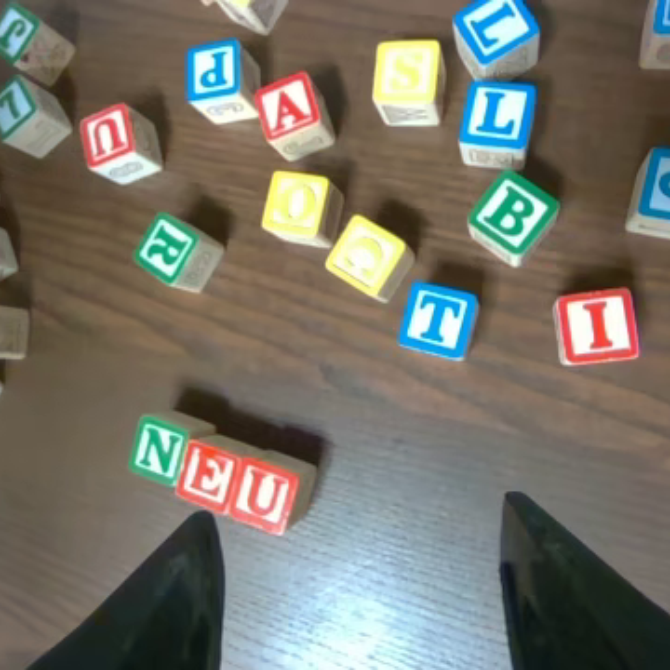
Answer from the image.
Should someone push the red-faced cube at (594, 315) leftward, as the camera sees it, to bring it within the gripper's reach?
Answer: Yes
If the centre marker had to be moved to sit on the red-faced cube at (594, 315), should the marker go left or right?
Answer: Right
